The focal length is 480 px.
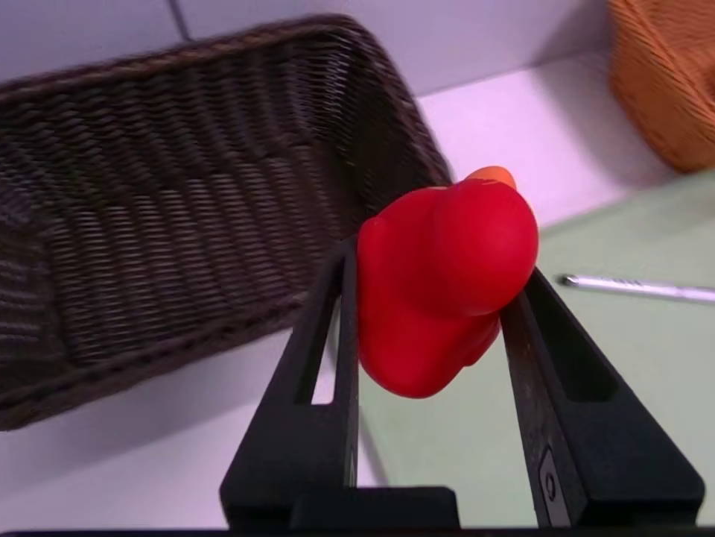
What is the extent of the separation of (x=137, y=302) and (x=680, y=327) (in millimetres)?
397

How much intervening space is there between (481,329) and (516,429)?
0.243 m

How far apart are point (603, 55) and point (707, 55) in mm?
107

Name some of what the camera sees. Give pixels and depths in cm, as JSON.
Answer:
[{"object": "basket", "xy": [134, 216], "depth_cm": 37.3}, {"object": "red rubber duck", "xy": [444, 280], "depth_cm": 9.1}]

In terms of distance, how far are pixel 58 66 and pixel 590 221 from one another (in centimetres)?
39.0

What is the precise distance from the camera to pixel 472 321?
0.339 feet

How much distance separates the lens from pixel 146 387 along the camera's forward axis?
12.92 inches

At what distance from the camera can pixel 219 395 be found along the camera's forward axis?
1.071 feet

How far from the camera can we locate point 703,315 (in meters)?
0.348

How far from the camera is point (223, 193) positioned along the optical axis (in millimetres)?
381

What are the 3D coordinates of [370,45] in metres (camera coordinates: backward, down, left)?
(-0.322, -0.149, -0.009)

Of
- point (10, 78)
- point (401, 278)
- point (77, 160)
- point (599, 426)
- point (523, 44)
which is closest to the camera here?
point (599, 426)

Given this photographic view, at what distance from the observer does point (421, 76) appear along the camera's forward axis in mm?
419

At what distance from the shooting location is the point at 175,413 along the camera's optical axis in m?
0.322

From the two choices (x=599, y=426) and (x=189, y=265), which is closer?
(x=599, y=426)

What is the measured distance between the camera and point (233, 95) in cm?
34.2

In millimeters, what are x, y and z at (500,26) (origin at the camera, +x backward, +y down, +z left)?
(-397, -203, -121)

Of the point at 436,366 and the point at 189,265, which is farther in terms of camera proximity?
the point at 189,265
